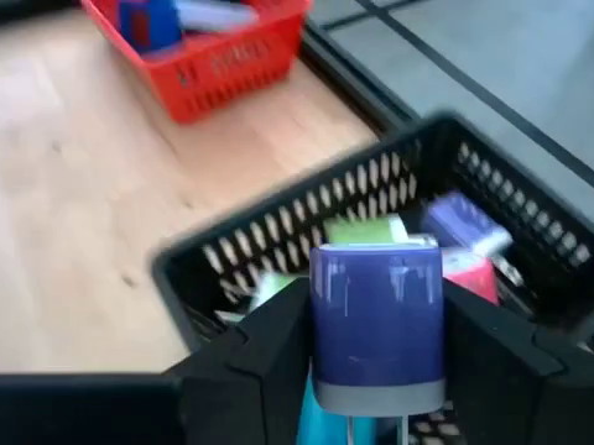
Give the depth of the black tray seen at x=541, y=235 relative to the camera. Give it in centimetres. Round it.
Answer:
About 16 centimetres.
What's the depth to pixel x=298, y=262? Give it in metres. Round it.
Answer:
About 0.17 metres.
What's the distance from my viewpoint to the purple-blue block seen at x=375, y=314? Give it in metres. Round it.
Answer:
About 0.08 metres.
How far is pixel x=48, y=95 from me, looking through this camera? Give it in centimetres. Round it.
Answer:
About 27 centimetres.
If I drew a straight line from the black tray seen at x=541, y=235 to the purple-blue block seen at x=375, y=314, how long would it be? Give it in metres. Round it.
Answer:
About 0.12 metres.
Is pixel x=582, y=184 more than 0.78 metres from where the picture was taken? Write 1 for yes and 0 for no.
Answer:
1
